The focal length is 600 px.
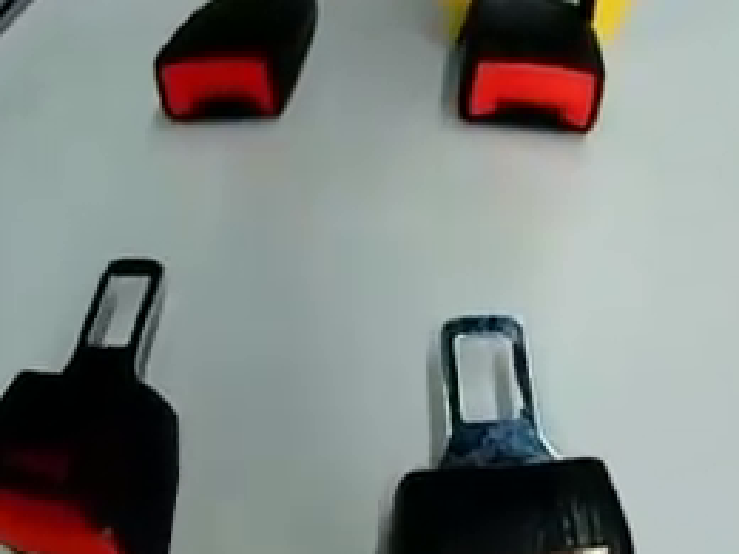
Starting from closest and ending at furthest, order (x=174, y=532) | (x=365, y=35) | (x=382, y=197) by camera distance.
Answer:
(x=174, y=532) → (x=382, y=197) → (x=365, y=35)

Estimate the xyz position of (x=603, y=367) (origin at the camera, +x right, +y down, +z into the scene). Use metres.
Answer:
(0.066, 0.025, 0.160)

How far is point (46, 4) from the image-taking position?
341mm

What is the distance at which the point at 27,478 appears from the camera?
12.3 centimetres

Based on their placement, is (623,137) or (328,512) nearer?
(328,512)

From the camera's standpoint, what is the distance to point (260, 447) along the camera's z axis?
153 mm

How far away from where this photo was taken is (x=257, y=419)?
0.158 metres

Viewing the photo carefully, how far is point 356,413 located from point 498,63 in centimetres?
12.8

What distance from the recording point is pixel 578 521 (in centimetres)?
11.3

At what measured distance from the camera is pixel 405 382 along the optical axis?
0.530 feet

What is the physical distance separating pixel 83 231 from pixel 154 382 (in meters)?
0.075

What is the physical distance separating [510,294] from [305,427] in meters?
0.072

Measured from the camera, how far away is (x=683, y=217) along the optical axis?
0.194m

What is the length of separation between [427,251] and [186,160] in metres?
0.102

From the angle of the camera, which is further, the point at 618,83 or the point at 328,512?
the point at 618,83

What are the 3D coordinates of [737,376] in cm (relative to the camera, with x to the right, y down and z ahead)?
(11.0, 2.8, 15.5)

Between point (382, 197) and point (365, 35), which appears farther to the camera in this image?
point (365, 35)

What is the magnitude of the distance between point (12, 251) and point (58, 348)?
0.057 m

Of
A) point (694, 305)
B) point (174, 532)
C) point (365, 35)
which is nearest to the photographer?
point (174, 532)

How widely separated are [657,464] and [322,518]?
0.090m

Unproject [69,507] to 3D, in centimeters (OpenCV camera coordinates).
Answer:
(-7.2, 4.9, 12.0)

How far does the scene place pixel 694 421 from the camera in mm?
148

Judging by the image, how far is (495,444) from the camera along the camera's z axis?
0.137 meters
